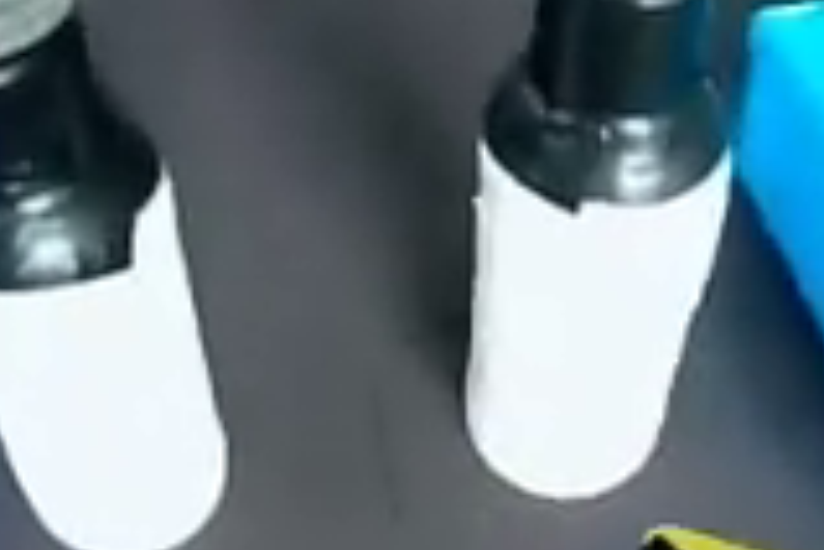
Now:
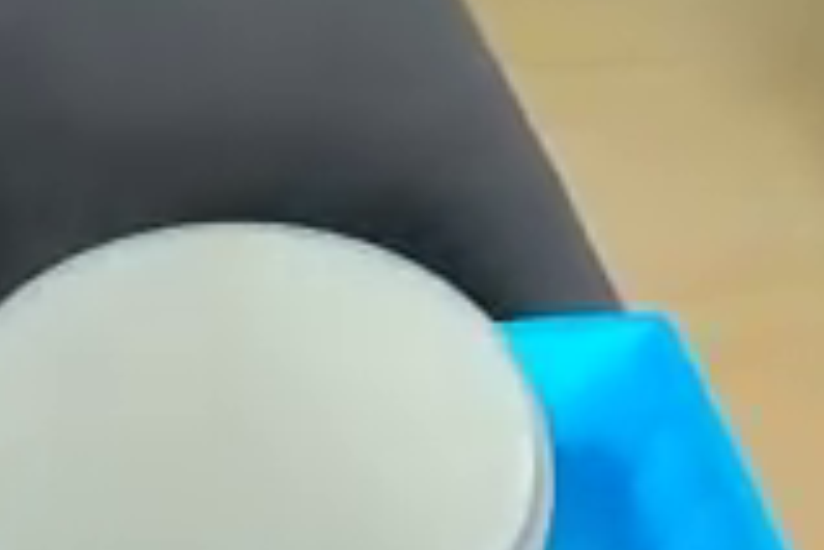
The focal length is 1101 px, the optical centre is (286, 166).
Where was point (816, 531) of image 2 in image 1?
out of view
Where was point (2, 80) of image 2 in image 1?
out of view
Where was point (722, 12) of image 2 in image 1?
out of view
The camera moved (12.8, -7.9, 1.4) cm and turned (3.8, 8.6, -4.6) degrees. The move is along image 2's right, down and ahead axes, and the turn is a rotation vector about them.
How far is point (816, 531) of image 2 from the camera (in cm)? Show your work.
Match in image 1: out of view, so can't triangulate
Estimated depth ≈ 129.5 cm
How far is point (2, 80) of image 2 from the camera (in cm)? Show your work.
Match in image 1: out of view, so can't triangulate
Estimated depth ≈ 62.5 cm
